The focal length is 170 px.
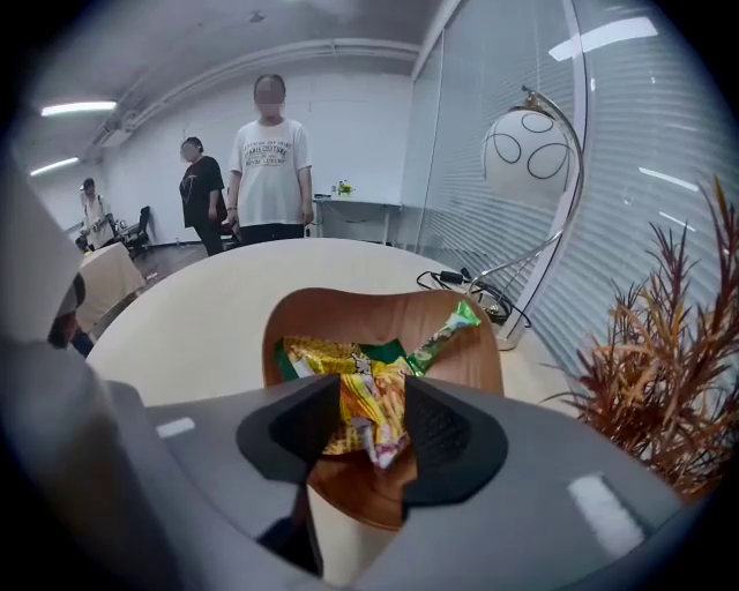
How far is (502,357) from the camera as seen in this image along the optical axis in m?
0.248

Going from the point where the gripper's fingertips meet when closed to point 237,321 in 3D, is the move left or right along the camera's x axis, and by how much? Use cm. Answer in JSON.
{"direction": "left", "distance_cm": 22.9}

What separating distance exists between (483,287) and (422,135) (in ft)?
5.346

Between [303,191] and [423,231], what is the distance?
90.4 centimetres

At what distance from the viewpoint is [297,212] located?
101.6 cm

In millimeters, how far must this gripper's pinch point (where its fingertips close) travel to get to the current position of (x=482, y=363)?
146

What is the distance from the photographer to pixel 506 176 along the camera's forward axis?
0.159 m

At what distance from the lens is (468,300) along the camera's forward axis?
0.205 m

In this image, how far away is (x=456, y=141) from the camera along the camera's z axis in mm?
718

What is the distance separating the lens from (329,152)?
2.001 m

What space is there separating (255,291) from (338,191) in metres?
2.234

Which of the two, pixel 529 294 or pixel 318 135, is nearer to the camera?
pixel 529 294

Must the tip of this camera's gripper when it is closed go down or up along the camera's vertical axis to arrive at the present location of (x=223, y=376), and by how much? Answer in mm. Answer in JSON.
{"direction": "down", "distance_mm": 61}

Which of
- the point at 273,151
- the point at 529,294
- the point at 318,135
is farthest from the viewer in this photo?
the point at 318,135

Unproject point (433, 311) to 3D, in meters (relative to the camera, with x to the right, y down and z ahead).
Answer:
(0.085, 0.028, 0.232)

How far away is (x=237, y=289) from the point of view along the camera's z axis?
342mm

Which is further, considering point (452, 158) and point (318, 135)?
point (318, 135)

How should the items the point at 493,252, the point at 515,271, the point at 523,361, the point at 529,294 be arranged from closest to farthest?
the point at 523,361 < the point at 529,294 < the point at 515,271 < the point at 493,252

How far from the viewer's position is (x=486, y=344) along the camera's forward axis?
0.172 meters

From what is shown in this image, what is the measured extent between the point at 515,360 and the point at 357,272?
15.32 inches

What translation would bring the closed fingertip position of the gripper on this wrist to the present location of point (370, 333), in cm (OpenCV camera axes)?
(0.5, 0.6, 13.3)

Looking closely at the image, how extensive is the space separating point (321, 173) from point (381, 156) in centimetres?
86.3

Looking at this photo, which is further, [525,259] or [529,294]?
[529,294]

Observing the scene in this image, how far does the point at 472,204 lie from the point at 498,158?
0.613 metres

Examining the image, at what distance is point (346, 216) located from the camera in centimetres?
236.4

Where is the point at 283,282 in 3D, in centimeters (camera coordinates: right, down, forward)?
(-20.4, -1.9, 38.1)

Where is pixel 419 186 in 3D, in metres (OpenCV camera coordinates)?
(0.412, -0.893, 1.344)
